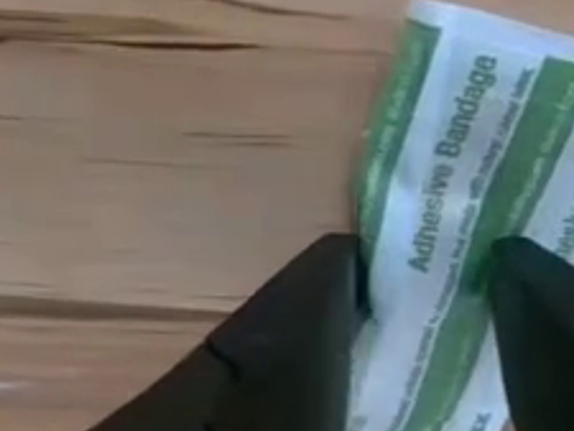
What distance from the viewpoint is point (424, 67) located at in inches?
3.34

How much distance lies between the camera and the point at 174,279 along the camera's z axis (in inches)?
3.81

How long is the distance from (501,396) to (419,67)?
0.050 meters

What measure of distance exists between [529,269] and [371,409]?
3.1cm

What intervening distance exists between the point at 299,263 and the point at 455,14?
0.033 m

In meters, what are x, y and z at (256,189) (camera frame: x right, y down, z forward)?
(-0.003, -0.003, 0.091)

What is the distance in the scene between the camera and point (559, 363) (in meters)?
0.079

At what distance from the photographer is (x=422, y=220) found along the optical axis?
0.095 m

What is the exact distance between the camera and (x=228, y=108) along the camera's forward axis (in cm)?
8.6

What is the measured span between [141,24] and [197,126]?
0.48 inches

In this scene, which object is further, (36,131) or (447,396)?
(447,396)

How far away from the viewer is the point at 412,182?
92 millimetres

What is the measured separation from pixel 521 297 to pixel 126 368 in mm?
47

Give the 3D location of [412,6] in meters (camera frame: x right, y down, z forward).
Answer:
(0.013, -0.021, 0.081)

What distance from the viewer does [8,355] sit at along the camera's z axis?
0.332 feet

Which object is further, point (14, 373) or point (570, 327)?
point (14, 373)

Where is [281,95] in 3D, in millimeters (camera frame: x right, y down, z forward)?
(0, -13, 86)

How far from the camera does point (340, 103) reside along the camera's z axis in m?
0.086

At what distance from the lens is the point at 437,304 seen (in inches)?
4.01

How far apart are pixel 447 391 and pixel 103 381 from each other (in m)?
0.044
